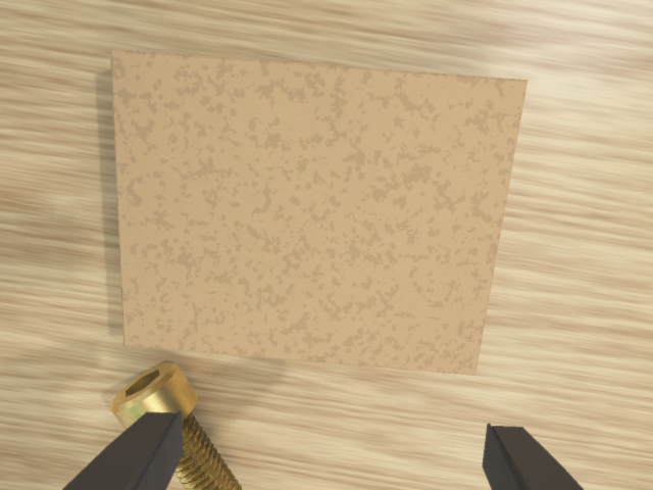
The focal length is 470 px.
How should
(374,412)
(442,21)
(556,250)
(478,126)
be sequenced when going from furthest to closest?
(374,412), (556,250), (442,21), (478,126)

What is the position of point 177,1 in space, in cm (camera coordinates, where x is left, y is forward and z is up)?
(5.6, 17.6, 9.1)

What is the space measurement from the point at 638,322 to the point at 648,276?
21 millimetres

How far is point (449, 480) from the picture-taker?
22.8cm

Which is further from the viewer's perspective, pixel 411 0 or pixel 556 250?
pixel 556 250

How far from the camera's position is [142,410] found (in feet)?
0.618

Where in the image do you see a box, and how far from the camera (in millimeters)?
(309, 208), 164 millimeters

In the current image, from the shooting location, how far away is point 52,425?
0.228 m

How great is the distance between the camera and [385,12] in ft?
0.573

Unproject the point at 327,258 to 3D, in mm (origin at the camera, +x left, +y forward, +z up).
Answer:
(0, 169, -5)

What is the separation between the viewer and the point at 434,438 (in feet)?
0.728

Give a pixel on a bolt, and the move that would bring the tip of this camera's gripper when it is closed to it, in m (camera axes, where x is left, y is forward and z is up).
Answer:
(172, 398), offset (0.064, 0.092, -0.021)

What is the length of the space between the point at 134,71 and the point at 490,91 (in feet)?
0.379

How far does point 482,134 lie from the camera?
0.509 feet

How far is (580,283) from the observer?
0.654 ft

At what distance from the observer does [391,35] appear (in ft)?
0.579

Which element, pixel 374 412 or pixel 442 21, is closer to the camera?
pixel 442 21

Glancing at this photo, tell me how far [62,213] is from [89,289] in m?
0.035

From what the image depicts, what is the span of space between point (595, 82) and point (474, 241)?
0.259 feet
